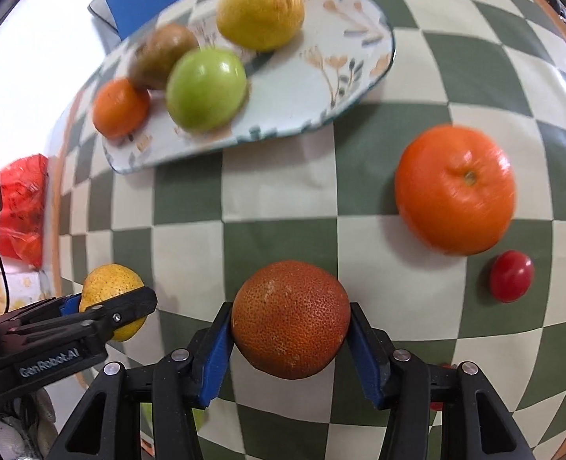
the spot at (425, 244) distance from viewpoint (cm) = 10.0
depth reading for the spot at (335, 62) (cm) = 13.4
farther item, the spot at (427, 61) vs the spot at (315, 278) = spot at (427, 61)
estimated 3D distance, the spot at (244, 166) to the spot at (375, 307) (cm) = 12.5
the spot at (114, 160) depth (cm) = 18.6
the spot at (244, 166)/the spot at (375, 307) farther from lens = spot at (244, 166)
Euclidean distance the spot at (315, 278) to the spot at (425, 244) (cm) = 5.5
